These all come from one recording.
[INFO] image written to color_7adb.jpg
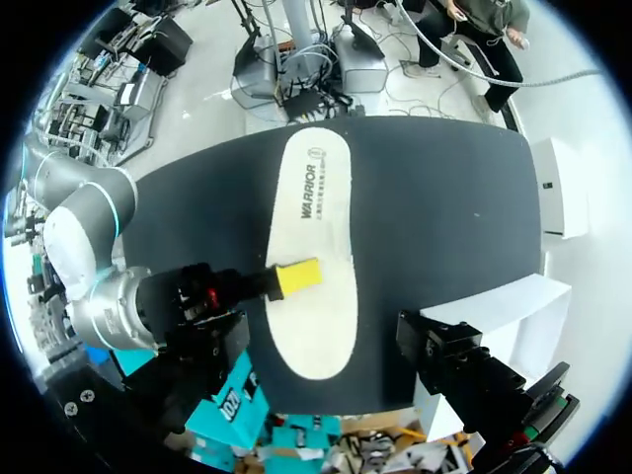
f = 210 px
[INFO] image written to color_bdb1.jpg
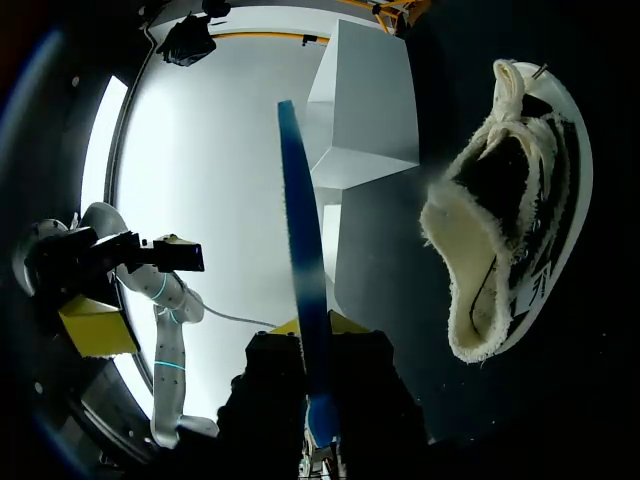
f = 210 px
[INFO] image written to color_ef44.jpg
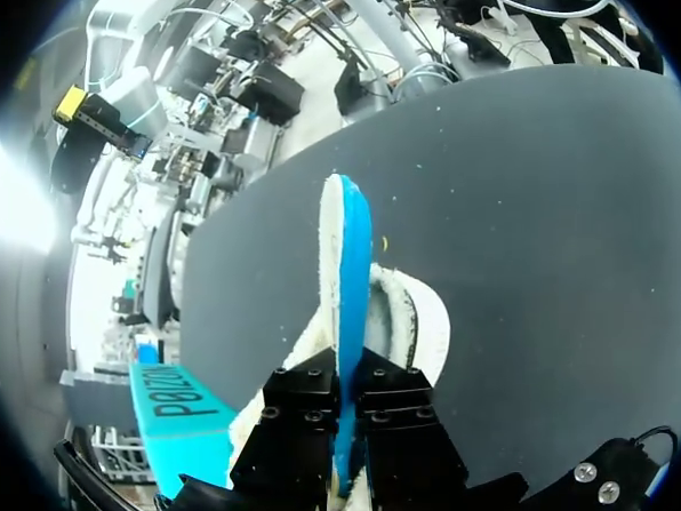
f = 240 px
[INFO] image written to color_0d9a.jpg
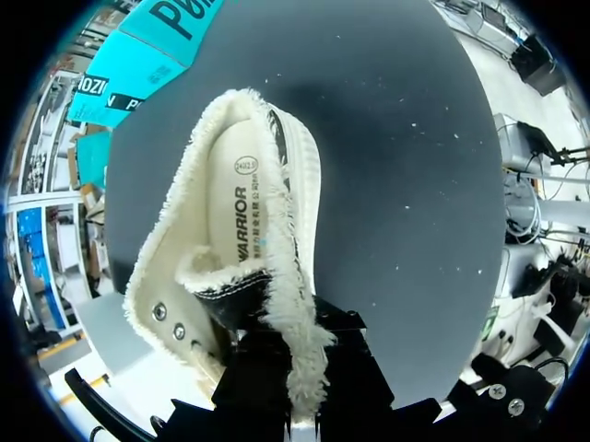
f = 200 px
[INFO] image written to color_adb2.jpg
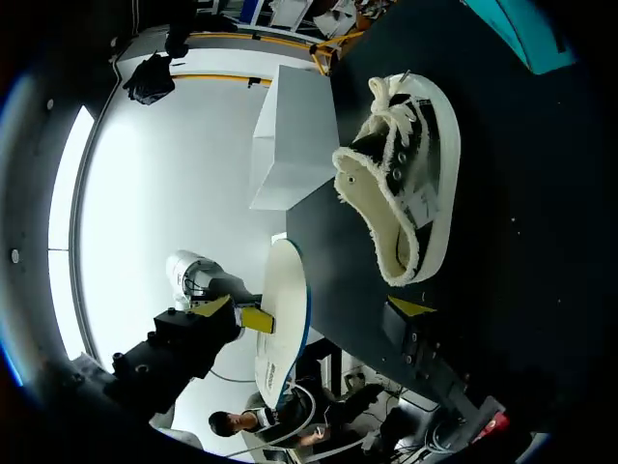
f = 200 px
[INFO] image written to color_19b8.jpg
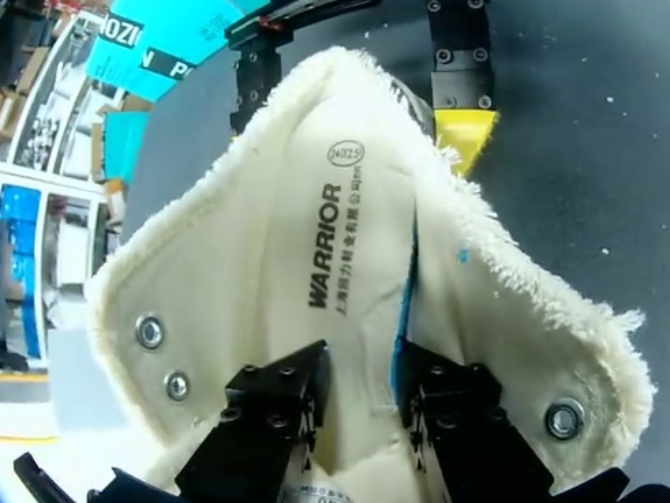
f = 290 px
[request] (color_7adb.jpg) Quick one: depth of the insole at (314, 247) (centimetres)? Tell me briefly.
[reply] It's about 18.1 centimetres away.
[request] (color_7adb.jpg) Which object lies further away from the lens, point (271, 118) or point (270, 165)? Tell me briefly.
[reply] That would be point (271, 118).
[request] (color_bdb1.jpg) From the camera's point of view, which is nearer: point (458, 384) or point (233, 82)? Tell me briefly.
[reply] Point (458, 384) is nearer.
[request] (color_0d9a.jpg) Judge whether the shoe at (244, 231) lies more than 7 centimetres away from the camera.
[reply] Yes.
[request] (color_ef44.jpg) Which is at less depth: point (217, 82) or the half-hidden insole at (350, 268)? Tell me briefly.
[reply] The closer one is the half-hidden insole at (350, 268).
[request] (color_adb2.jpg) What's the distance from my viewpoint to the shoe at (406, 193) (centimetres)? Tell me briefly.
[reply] The shoe at (406, 193) sits about 16.2 centimetres away.
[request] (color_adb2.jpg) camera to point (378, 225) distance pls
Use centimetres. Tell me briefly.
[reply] 23.0 centimetres.
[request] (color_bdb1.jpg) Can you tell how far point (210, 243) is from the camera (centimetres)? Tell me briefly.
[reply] 139.5 centimetres from the camera.
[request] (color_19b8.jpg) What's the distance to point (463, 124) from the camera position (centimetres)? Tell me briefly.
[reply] 7.9 centimetres, roughly.
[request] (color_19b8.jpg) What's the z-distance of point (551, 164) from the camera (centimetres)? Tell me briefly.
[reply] It's 9.0 centimetres away.
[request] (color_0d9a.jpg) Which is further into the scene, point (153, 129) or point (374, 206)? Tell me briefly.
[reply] It's point (153, 129).
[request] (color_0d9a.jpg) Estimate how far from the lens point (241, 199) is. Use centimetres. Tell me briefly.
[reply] Approximately 11.4 centimetres.
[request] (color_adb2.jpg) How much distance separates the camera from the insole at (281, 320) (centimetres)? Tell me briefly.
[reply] Approximately 19.2 centimetres.
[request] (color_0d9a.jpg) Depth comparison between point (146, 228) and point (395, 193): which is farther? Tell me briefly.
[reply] Point (146, 228) is further.
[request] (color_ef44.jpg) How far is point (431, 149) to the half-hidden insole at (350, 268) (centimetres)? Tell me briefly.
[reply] Somewhere around 15.0 centimetres.
